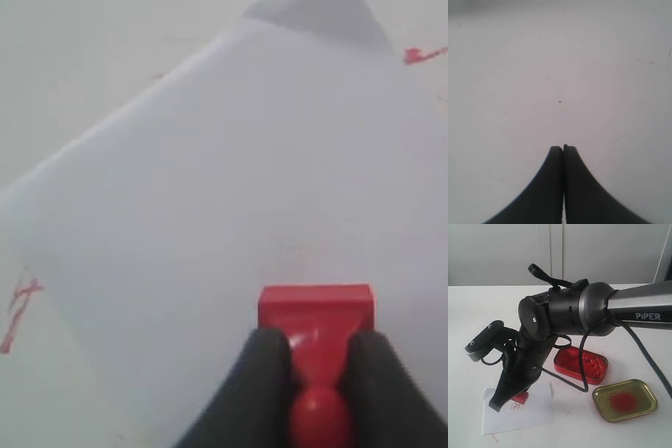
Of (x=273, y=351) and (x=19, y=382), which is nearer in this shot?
(x=273, y=351)

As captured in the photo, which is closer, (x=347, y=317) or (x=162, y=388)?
(x=347, y=317)

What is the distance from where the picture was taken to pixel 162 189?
183mm

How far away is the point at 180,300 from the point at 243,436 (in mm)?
98

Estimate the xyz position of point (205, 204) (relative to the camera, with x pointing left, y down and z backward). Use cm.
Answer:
(0.4, -0.5, -18.1)

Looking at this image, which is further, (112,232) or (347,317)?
(112,232)

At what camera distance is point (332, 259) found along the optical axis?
0.177 m

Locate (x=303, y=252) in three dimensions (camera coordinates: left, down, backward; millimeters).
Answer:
(-19, 7, -178)

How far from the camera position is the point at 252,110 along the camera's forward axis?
0.178 metres

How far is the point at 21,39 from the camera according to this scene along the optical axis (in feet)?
0.613

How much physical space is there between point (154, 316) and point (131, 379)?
17 mm

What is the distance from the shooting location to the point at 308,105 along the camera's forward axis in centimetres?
17.6

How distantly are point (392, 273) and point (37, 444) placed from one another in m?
0.099

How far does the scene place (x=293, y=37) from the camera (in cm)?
17.6

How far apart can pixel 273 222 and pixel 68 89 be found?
2.36 inches

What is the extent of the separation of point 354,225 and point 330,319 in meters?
0.058

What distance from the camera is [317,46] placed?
0.175m

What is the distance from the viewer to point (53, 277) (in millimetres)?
188

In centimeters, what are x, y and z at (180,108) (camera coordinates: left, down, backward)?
(1.0, -2.8, -18.1)

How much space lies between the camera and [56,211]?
0.187 meters

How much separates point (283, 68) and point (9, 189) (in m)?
0.074
